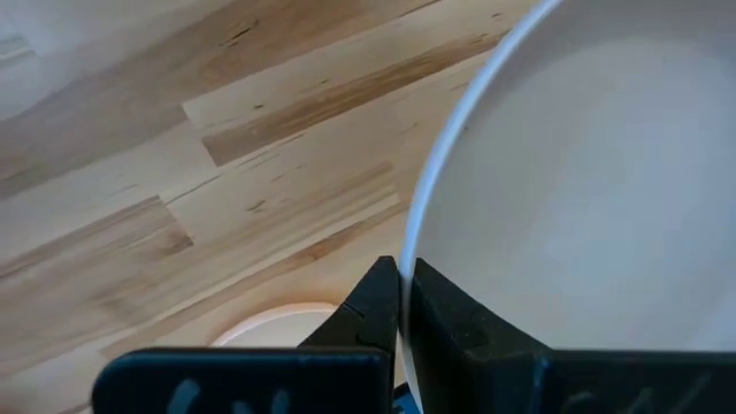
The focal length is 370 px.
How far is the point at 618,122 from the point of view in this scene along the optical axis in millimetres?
123

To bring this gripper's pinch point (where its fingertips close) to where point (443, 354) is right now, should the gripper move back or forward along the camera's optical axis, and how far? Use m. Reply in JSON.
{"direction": "back", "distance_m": 0.041}

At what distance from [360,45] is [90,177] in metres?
0.183

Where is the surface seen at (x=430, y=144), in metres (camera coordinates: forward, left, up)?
(0.296, -0.048, 0.052)

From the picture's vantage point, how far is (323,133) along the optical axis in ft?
0.849

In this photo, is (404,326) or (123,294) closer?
(404,326)

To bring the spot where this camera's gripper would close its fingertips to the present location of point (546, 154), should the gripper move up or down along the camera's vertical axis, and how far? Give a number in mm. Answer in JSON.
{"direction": "up", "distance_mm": 37}

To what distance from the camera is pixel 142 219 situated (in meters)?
0.238

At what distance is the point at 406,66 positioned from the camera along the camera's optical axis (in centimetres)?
26.0

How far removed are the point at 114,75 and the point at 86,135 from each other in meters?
0.038

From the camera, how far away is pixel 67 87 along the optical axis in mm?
194

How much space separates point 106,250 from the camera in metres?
0.238

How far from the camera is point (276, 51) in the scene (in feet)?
0.737

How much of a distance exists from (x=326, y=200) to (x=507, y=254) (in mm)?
176

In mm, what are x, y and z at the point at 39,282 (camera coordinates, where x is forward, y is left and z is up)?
(231, 208, -45)

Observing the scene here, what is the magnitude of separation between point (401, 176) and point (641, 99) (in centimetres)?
19.0

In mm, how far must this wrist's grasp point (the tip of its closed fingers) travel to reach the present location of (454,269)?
20

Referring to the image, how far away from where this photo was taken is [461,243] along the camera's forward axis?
119 mm

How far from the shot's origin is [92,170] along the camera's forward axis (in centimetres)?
21.5

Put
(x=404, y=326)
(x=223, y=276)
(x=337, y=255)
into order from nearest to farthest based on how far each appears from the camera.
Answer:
(x=404, y=326)
(x=223, y=276)
(x=337, y=255)

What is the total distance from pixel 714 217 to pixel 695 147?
1.28 inches

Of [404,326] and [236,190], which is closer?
[404,326]

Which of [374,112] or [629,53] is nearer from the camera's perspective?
[629,53]

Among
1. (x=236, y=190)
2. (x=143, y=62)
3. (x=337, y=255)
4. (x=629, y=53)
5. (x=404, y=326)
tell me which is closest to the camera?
(x=404, y=326)

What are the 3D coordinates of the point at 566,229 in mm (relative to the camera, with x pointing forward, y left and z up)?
(133, -70, -7)

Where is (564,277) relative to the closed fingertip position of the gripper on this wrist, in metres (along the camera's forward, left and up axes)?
(0.030, -0.063, -0.006)

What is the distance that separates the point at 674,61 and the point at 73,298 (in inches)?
13.26
